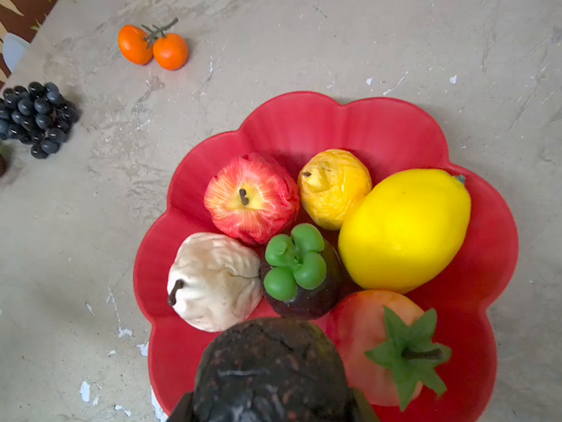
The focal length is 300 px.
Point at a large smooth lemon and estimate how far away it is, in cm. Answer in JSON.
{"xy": [403, 231], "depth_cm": 17.0}
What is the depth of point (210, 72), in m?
0.37
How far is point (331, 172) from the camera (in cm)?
20.9
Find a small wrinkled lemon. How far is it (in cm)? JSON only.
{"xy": [335, 182], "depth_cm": 20.9}
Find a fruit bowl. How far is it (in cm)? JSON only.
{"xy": [302, 123], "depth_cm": 25.3}
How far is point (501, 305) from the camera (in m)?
0.20
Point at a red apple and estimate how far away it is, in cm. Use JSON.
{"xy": [252, 199], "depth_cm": 20.9}
